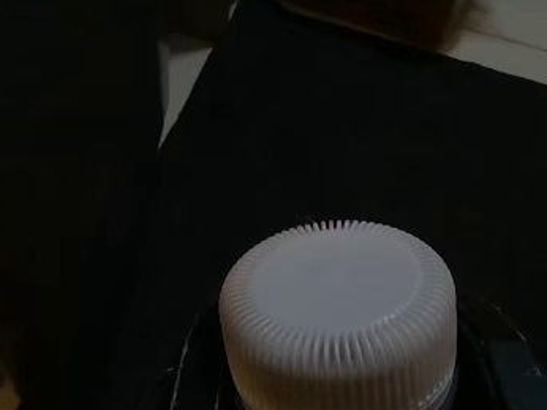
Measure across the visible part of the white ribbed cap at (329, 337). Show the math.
True span ≈ 2.7 cm
Opposite edges: (223, 337), (456, 337)
Span in the image = 456 - 223 = 233 px
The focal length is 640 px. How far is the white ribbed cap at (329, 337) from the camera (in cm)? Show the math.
Depth = focal length × true span / span in the image = 640 × 2.7 / 233 = 7.4 cm
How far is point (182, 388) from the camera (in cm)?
7.5
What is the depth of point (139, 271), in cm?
83.4
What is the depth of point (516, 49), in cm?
120.3
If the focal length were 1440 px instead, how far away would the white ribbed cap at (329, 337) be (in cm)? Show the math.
Depth = focal length × true span / span in the image = 1440 × 2.7 / 233 = 16.7 cm
